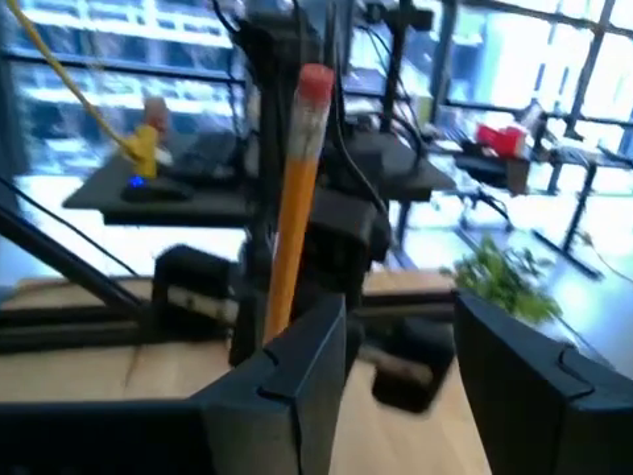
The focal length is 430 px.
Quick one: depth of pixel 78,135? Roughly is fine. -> Roughly 136 in.
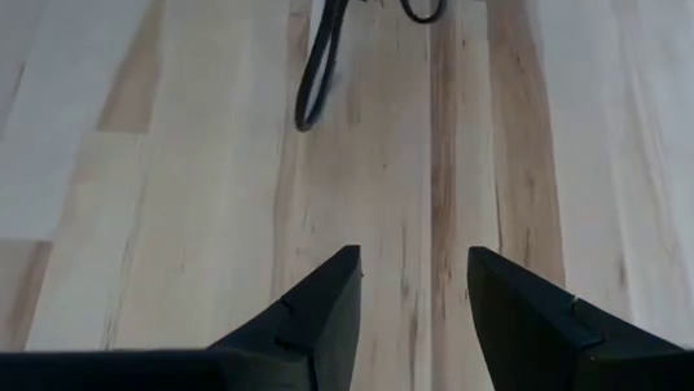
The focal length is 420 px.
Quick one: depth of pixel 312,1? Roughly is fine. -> Roughly 12 in.
